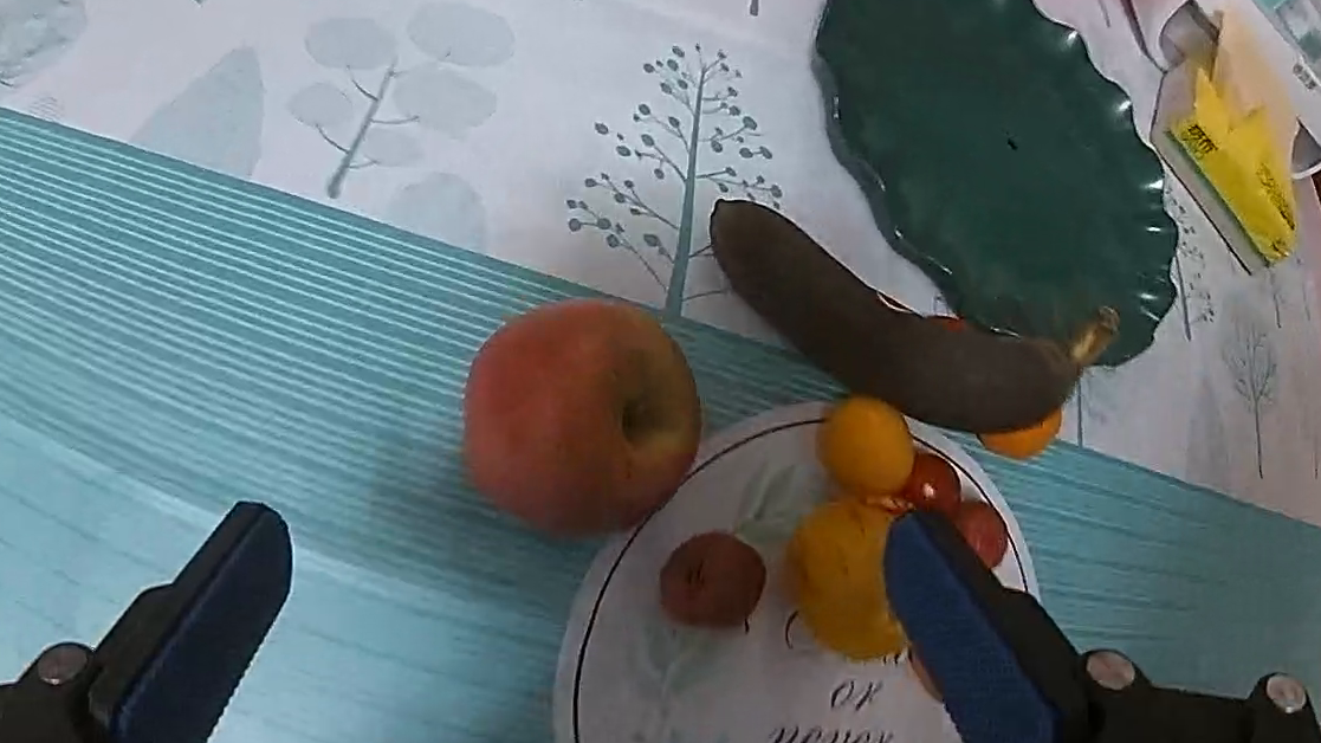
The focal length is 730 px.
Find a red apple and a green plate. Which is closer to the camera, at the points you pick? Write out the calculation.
Red apple: at (580, 395), depth ≈ 18.2 cm
Green plate: at (999, 160), depth ≈ 31.8 cm
Compare the depths: 18.2 < 31.8
Answer: red apple
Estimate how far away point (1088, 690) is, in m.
0.061
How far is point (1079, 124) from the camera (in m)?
0.347
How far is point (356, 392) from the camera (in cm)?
22.7
